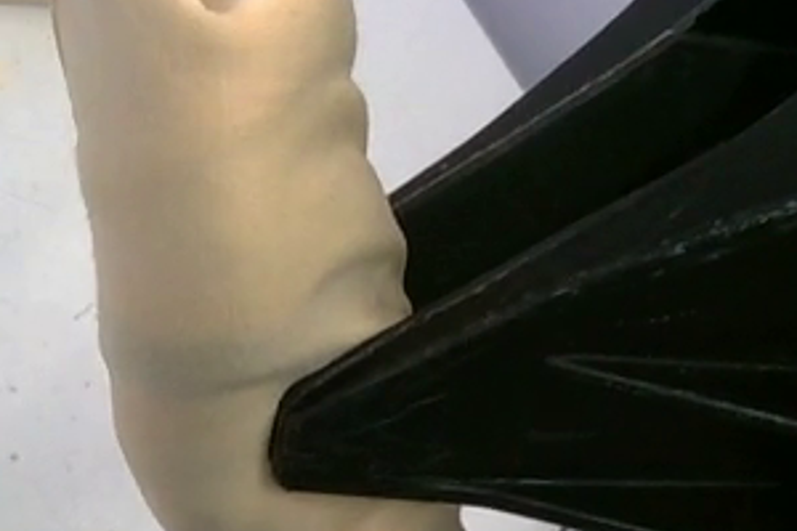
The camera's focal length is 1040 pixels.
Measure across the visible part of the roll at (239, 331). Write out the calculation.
Physical size: about 3.8 cm
Edge pixels: (103, 360), (405, 296)
Size in pixels = sqrt((405 - 103)^2 + (360 - 296)^2) = 309 px
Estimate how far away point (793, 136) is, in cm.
11.0
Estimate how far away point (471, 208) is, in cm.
14.6
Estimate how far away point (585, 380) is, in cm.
12.5
